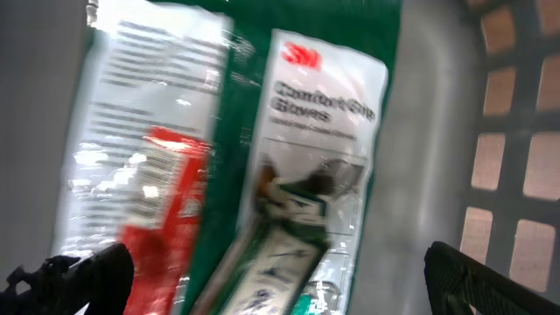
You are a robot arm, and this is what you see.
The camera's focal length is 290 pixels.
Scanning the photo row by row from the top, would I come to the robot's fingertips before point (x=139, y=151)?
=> No.
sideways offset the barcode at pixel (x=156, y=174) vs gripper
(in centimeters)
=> Best guess: 5.1 centimeters left.
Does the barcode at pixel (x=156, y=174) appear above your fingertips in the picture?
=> Yes.
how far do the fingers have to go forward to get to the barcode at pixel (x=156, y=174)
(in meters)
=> 0.033 meters forward.
